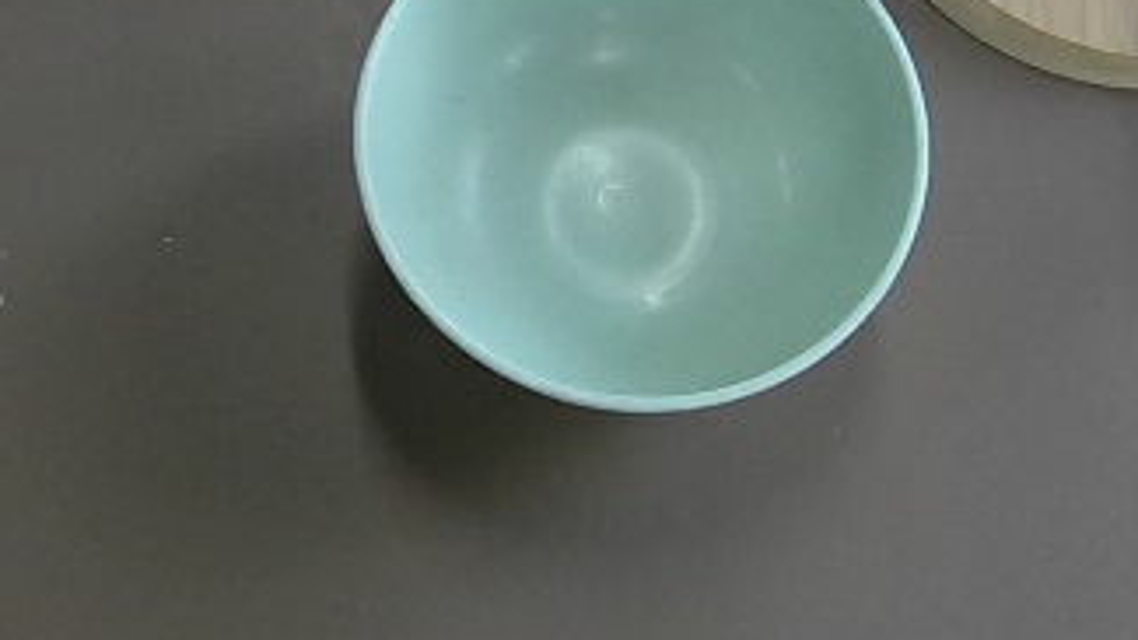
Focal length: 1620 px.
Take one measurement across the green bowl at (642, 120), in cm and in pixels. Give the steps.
Actual span ≈ 13.3 cm
Opposite edges: (355, 145), (926, 145)
Apparent span = 926 - 355 = 571 px
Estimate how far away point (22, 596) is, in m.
0.400
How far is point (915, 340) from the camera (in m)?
0.418
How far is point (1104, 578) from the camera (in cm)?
39.8
